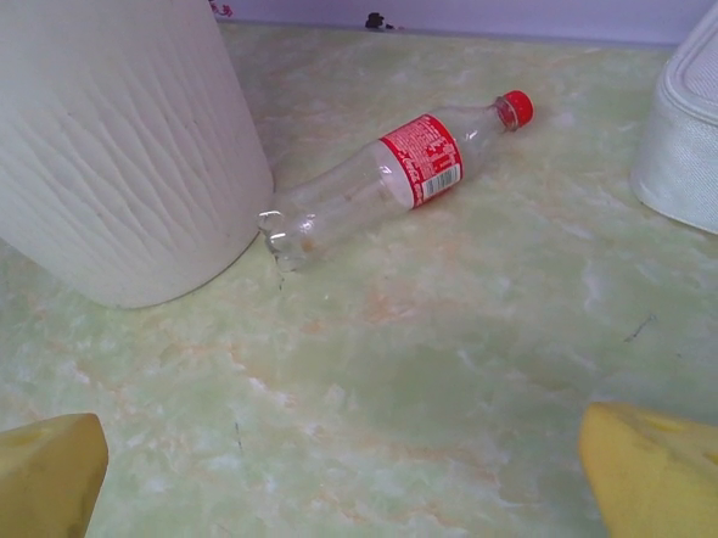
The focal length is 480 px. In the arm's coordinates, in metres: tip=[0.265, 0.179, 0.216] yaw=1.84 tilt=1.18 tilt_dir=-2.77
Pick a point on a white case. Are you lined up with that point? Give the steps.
White case: pixel (676, 161)
Going straight down, the gripper lands: below the picture
Error right in the picture: about 0.188 m
Error up in the picture: about 0.202 m
Picture right, in the arm's axes = (cos(yaw), sin(yaw)) = (cos(1.84), sin(1.84)) = (-0.266, 0.964)
Picture up, in the arm's axes = (-sin(yaw), cos(yaw)) = (-0.964, -0.266)
Move = error right * picture right + error up * picture up = 0.188 * (-0.266, 0.964) + 0.202 * (-0.964, -0.266) = (-0.245, 0.128) m
Goal = tip + move = (0.265, 0.179) + (-0.245, 0.128) = (0.020, 0.307) m
Length of the move = sqrt((-0.245)^2 + 0.128^2) = 0.276 m
Lined up (within 0.02 m)? 0.276 >= 0.02, so no
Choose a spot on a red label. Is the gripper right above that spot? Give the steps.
Red label: pixel (421, 145)
Going straight down, the gripper lands: below the picture
Error right in the picture: about 0.034 m
Error up in the picture: about 0.260 m
Picture right, in the arm's axes = (cos(yaw), sin(yaw)) = (cos(1.84), sin(1.84)) = (-0.266, 0.964)
Picture up, in the arm's axes = (-sin(yaw), cos(yaw)) = (-0.964, -0.266)
Move = error right * picture right + error up * picture up = 0.034 * (-0.266, 0.964) + 0.260 * (-0.964, -0.266) = (-0.260, -0.036) m
Goal = tip + move = (0.265, 0.179) + (-0.260, -0.036) = (0.005, 0.143) m
Length of the move = sqrt((-0.260)^2 + (-0.036)^2) = 0.262 m
Lined up (within 0.02 m)? 0.262 >= 0.02, so no
